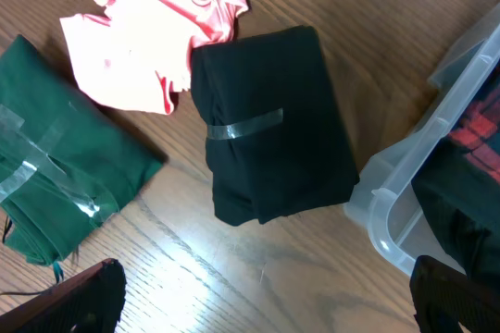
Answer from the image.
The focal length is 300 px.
Q1. does the gripper need to shift right to line up with the coral-pink cloth located at <131, 46>
A1. no

Q2. How far is the dark cloth located at <282, 167> from the end effector fingertips, in m? Reply in plain English.
A2. Distance from the fingertips to the dark cloth located at <282, 167>: 0.176 metres.

Q3. How far should the end effector advance along its axis to be level with the coral-pink cloth located at <131, 46>, in m? Reply in plain English.
A3. For the fingertips to be even with the coral-pink cloth located at <131, 46>, the arm must advance 0.236 metres.

Q4. Vertical offset of the coral-pink cloth located at <131, 46> w.r.t. gripper axis, gripper frame. Measure in m. Reply in plain English.
A4. From the hand camera's perspective, the coral-pink cloth located at <131, 46> is offset from the gripper centerline by 0.050 metres up.

